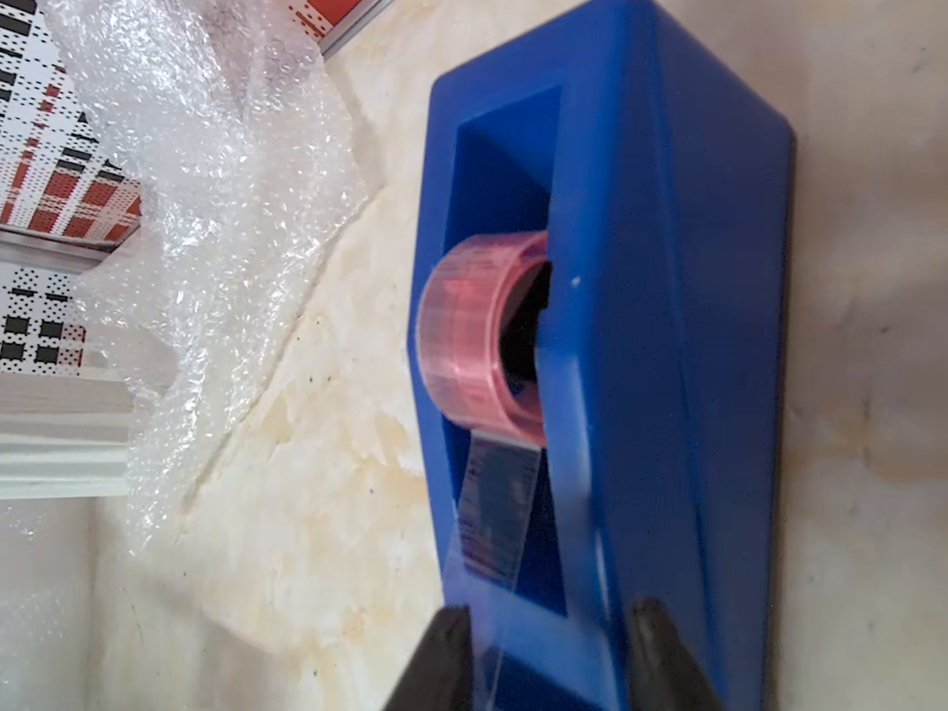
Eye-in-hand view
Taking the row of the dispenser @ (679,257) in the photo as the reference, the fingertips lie below it.
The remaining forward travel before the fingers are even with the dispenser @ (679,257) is 3.7 cm.
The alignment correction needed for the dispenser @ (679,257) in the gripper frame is 2.4 cm right and 5.0 cm up.
